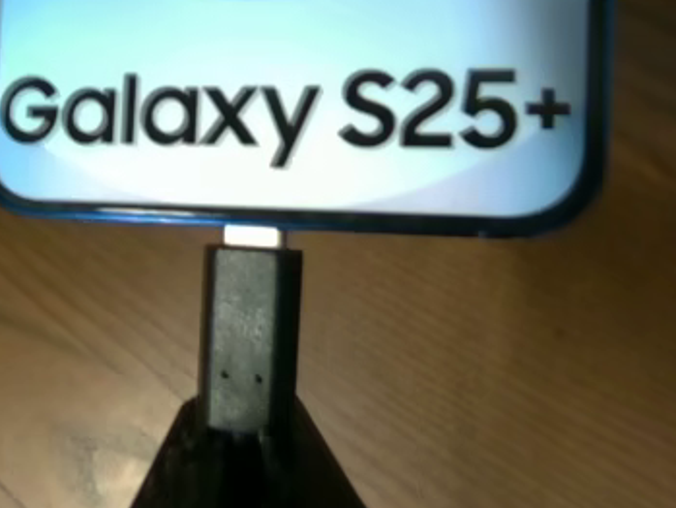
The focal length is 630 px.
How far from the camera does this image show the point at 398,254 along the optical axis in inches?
10.64

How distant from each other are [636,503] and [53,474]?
0.235 meters

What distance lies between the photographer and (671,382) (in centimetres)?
25.9

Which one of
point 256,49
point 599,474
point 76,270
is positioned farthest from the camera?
point 76,270

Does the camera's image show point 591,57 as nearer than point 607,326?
Yes

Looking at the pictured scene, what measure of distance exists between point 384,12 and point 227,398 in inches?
1.89

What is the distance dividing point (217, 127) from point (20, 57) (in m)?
0.027

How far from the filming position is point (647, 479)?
0.837ft

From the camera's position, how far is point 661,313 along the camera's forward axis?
0.261 m

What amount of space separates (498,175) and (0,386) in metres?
0.280

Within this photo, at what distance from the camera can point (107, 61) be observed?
0.070 meters

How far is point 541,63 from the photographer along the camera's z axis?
0.071m

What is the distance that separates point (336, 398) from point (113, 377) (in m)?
0.100

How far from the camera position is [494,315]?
0.265 metres

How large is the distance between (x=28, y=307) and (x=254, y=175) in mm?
253

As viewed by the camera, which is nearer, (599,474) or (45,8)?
(45,8)

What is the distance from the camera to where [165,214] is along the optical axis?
0.235 ft

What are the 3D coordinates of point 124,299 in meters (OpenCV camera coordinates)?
(-0.097, 0.021, 0.278)

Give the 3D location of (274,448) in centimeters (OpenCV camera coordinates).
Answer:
(-0.8, 2.4, 7.7)

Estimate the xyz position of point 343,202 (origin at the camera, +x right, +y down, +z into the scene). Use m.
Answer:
(0.000, -0.006, 0.071)

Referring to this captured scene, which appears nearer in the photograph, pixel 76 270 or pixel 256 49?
pixel 256 49

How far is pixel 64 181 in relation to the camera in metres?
0.071

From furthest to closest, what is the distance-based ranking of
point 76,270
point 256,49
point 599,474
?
point 76,270
point 599,474
point 256,49
